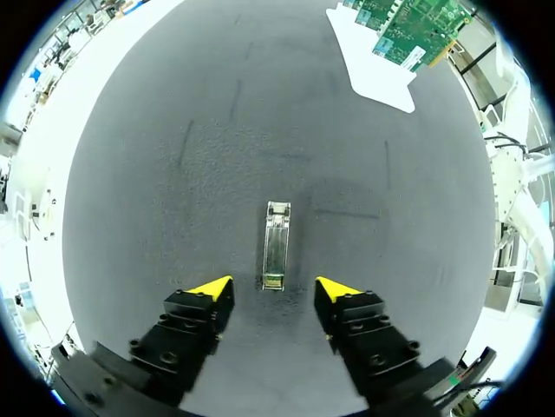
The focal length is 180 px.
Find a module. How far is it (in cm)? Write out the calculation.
Pixel: (276, 244)
Edges: (273, 289), (279, 201)
Size in pixels = √((279 - 273)² + (289 - 201)²) = 88 px
True size ≈ 5.9 cm
Depth = focal length × true size / size in pixels = 180 × 5.9 / 88 = 12.1 cm
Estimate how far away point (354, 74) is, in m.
0.14
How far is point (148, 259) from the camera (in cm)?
11.0
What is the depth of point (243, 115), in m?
0.13
